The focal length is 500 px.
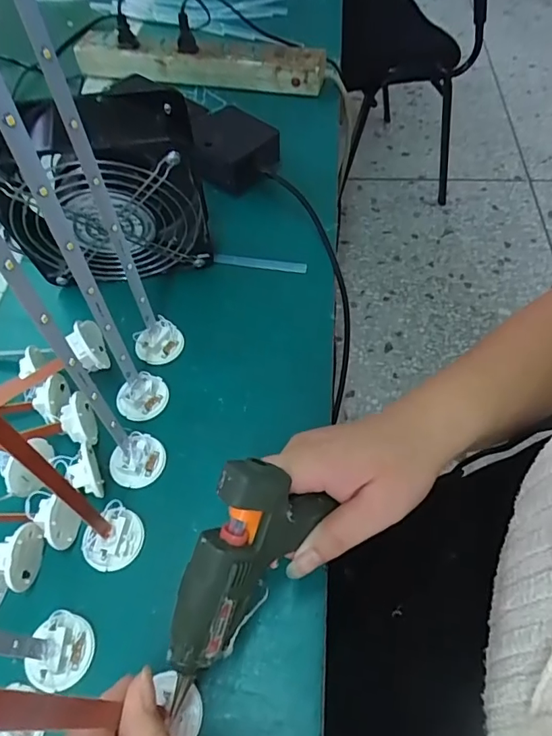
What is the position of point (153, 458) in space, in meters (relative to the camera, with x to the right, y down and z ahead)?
(-0.087, 0.064, 0.351)

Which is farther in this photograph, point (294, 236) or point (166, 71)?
point (166, 71)

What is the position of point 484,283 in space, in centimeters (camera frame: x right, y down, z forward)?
(57.4, -23.1, 136.2)

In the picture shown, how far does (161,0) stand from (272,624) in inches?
31.91

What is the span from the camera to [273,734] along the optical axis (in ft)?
0.882

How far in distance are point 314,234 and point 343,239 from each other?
3.426 feet

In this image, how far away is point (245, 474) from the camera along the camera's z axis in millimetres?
236

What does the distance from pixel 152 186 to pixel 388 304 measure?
106.6cm

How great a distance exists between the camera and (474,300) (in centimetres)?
133.9

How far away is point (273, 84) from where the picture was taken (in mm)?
583

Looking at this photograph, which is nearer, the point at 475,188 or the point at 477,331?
the point at 477,331

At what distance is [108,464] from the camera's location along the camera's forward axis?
1.165 feet

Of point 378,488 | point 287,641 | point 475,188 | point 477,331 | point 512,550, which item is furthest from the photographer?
point 475,188

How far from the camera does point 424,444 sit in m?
0.277

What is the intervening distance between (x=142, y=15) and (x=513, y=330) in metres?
0.683

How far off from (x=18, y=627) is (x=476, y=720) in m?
0.372

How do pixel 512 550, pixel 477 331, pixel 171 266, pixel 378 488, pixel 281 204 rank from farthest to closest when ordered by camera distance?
pixel 477 331, pixel 281 204, pixel 171 266, pixel 378 488, pixel 512 550

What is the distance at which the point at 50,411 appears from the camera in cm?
34.1

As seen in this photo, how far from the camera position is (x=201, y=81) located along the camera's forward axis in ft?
1.971

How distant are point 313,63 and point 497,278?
987mm

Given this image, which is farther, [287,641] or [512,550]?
[287,641]

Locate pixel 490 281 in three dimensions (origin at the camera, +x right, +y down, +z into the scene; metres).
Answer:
(0.592, -0.237, 1.365)

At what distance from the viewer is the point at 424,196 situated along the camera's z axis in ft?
5.118
